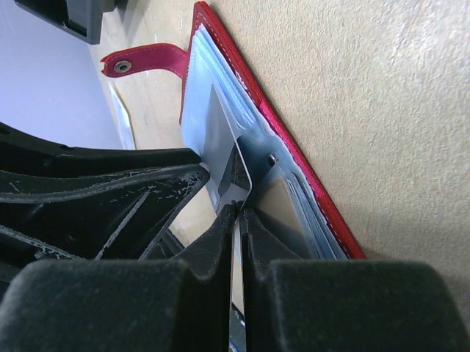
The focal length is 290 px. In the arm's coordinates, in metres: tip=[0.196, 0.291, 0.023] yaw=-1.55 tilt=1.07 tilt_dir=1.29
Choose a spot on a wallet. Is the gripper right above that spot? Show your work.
Wallet: at (258, 168)
Spot straight below the gripper: (259, 202)
Error right in the picture ≈ 0.009 m
Error up in the picture ≈ 0.030 m
Picture right, in the arm's axes = (cos(yaw), sin(yaw)) = (cos(-1.55), sin(-1.55)) = (0.021, -1.000)
Picture up, in the arm's axes = (-sin(yaw), cos(yaw)) = (1.000, 0.021)
Move = error right × picture right + error up × picture up = 0.009 × (0.021, -1.000) + 0.030 × (1.000, 0.021) = (0.030, -0.008) m
New position = tip + move = (0.196, 0.291) + (0.030, -0.008) = (0.226, 0.283) m
Length of the move = √(0.030² + (-0.008)²) = 0.031 m
Lined up (within 0.02 m)? 0.031 ≥ 0.02, so no
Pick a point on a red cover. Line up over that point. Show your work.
Red cover: at (165, 56)
Spot straight below the gripper: (259, 202)
Error right in the picture ≈ -0.078 m
Error up in the picture ≈ 0.062 m
Picture right, in the arm's axes = (cos(yaw), sin(yaw)) = (cos(-1.55), sin(-1.55)) = (0.021, -1.000)
Picture up, in the arm's axes = (-sin(yaw), cos(yaw)) = (1.000, 0.021)
Move = error right × picture right + error up × picture up = -0.078 × (0.021, -1.000) + 0.062 × (1.000, 0.021) = (0.060, 0.079) m
New position = tip + move = (0.196, 0.291) + (0.060, 0.079) = (0.256, 0.370) m
Length of the move = √(0.060² + 0.079²) = 0.099 m
Already lined up (within 0.02 m)? 0.099 ≥ 0.02, so no
